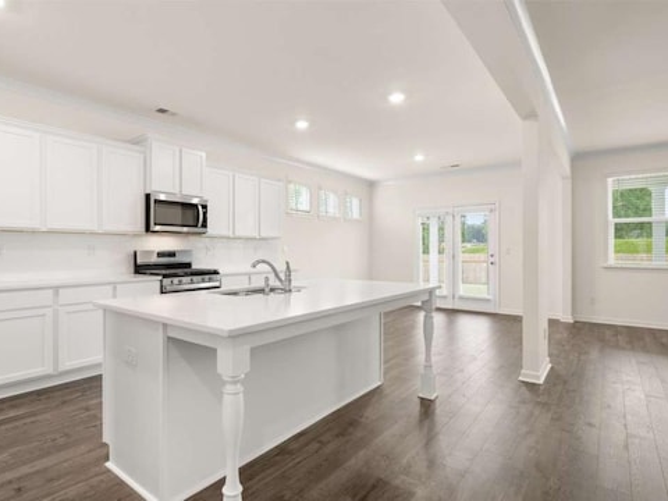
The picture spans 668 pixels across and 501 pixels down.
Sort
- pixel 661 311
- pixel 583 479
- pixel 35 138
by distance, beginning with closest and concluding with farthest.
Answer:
pixel 583 479, pixel 35 138, pixel 661 311

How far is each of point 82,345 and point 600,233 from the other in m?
7.14

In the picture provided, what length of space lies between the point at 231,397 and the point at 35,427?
1.82m

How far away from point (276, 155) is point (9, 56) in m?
3.64

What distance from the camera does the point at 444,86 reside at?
3.60 metres

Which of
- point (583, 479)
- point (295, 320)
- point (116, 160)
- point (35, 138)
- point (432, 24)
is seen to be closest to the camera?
point (295, 320)

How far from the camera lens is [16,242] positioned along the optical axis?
3.25m

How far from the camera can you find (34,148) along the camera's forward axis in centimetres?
312

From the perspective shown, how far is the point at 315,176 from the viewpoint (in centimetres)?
704

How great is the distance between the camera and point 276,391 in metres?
2.36

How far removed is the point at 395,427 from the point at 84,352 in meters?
2.68

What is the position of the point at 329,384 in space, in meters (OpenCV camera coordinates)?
(-0.05, 0.97, 2.85)

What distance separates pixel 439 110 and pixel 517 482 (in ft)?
11.1

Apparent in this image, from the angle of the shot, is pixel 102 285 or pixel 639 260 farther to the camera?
pixel 639 260

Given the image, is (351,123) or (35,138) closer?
(35,138)

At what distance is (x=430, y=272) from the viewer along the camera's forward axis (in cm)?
799

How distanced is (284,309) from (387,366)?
235cm

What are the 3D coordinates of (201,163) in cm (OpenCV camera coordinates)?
(-157, -102, 448)

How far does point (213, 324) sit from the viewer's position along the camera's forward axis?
1.52 meters

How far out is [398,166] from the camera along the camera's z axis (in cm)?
710

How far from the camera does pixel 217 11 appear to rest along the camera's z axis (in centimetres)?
237

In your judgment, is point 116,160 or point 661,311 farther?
point 661,311

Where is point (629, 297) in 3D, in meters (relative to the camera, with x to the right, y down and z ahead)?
(4.35, 0.70, 6.33)
